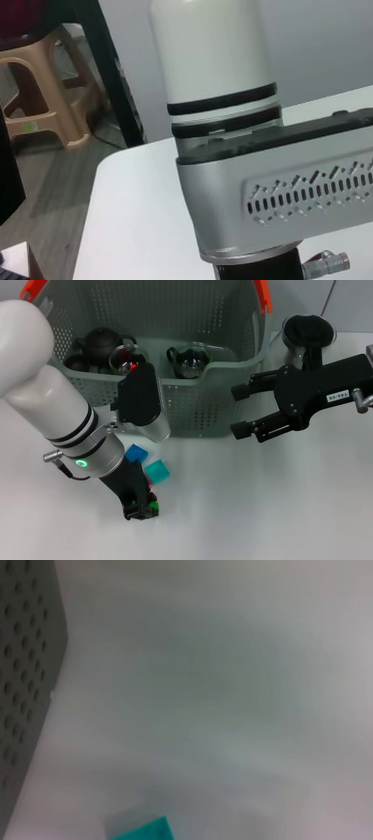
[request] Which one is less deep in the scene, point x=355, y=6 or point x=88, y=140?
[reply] Point x=355, y=6, by the look of it.
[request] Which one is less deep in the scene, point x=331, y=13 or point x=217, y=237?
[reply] Point x=217, y=237, by the look of it.
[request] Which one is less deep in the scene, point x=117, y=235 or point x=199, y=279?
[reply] Point x=199, y=279, by the look of it.
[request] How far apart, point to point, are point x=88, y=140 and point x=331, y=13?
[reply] Around 69.7 in.
